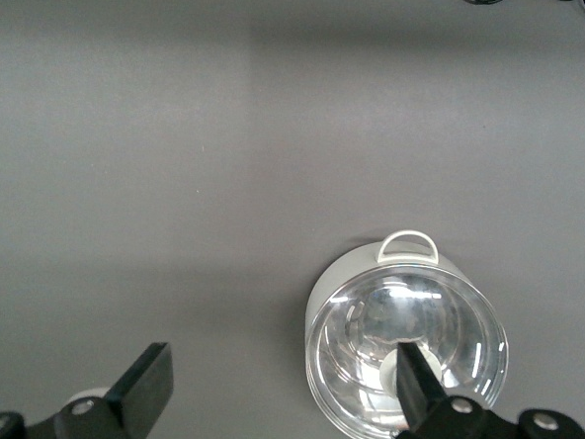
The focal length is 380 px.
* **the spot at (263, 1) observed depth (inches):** 21
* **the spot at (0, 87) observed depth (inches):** 22
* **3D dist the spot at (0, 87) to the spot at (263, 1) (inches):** 16
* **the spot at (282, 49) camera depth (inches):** 21
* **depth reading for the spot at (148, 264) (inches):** 23
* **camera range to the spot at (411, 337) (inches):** 22
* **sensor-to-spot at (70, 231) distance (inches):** 23
